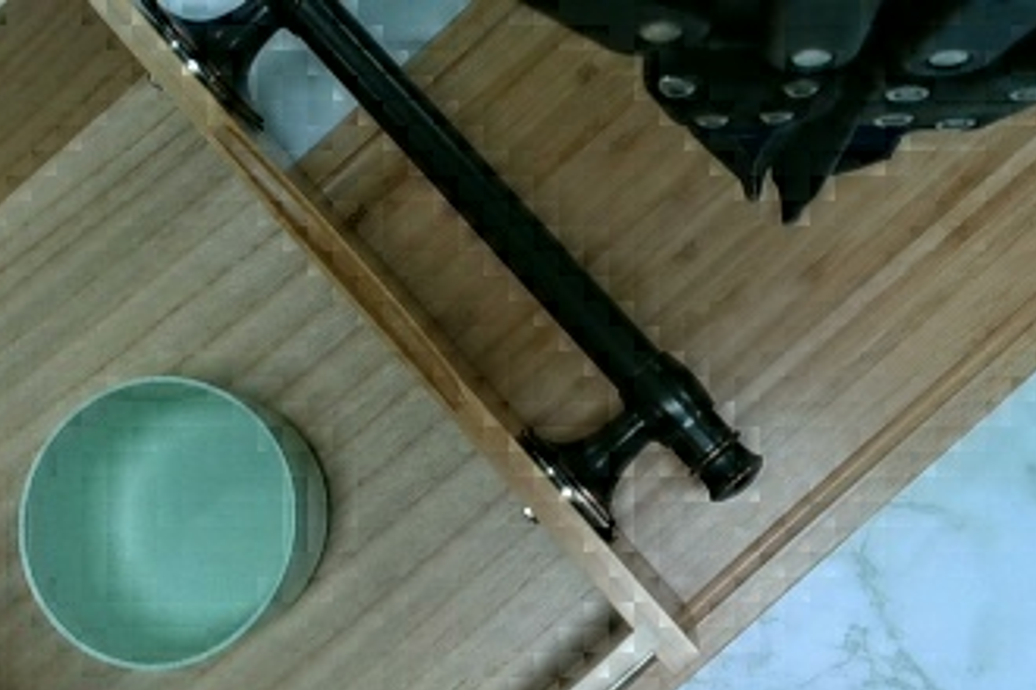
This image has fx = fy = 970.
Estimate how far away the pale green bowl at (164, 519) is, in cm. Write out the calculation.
Real span ≈ 11.1 cm
Opposite edges: (90, 403), (246, 631)
Span in the image = √((246 − 90)² + (631 − 403)²) = 276 px
Depth = focal length × real span ÷ span in the image = 970 × 11.1 ÷ 276 = 39.0 cm
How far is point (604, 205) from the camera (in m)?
0.44
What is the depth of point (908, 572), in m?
0.42
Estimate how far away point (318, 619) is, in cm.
41.4
